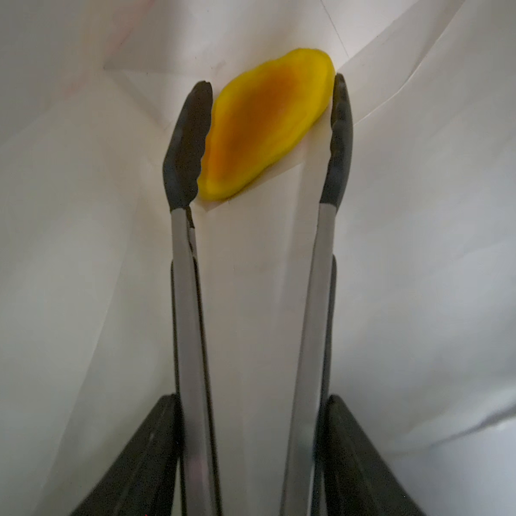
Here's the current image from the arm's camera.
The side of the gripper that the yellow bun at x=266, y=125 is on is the right.
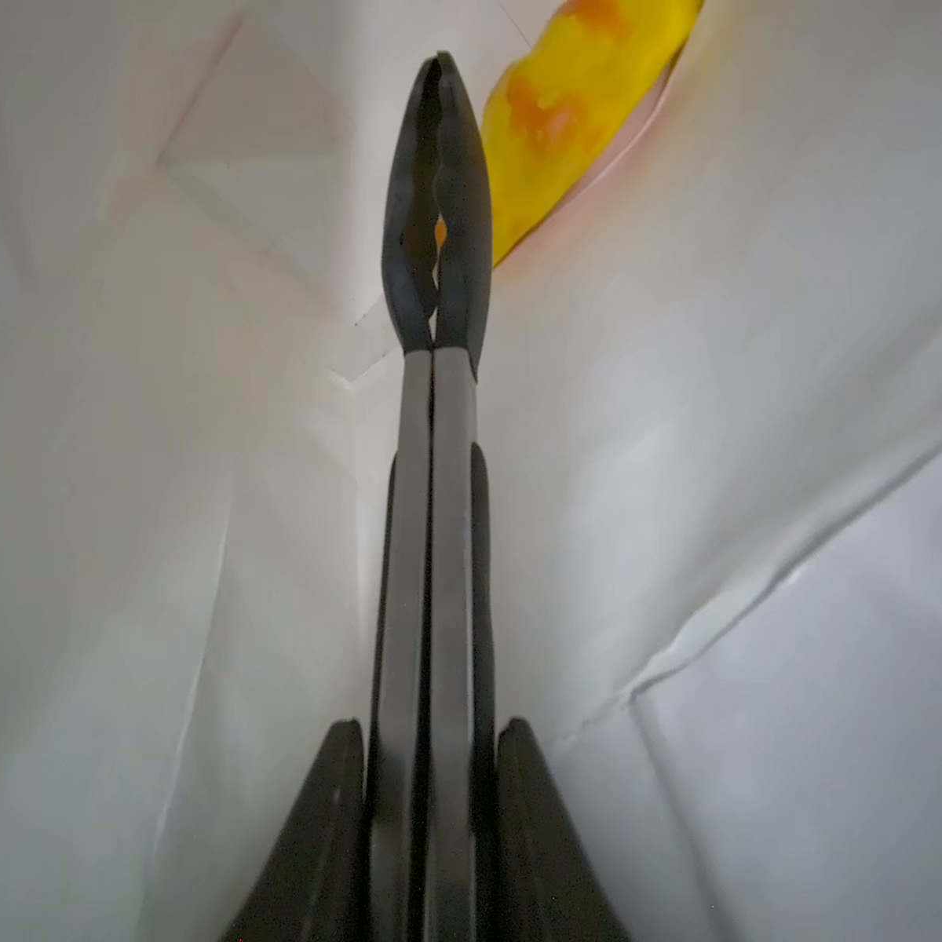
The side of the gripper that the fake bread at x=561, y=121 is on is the right.
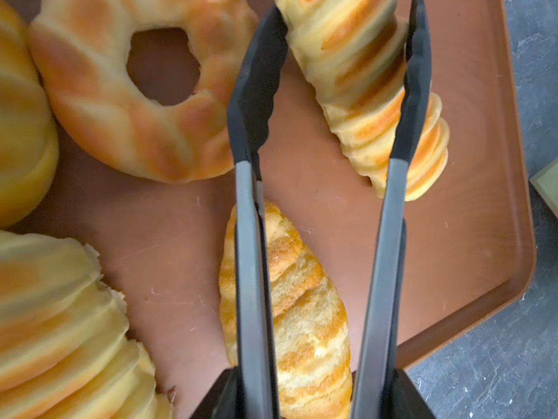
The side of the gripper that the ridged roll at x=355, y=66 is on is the right.
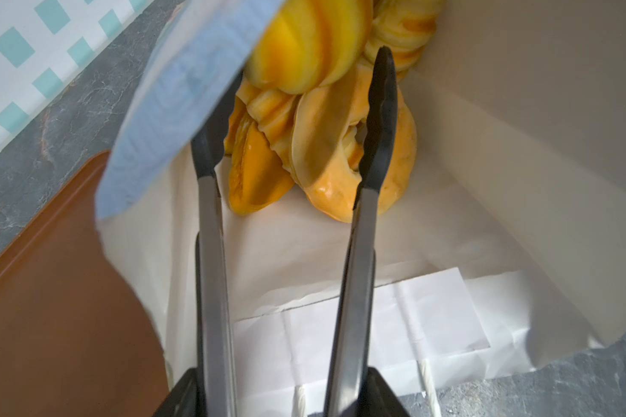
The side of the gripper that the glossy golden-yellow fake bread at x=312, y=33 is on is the right.
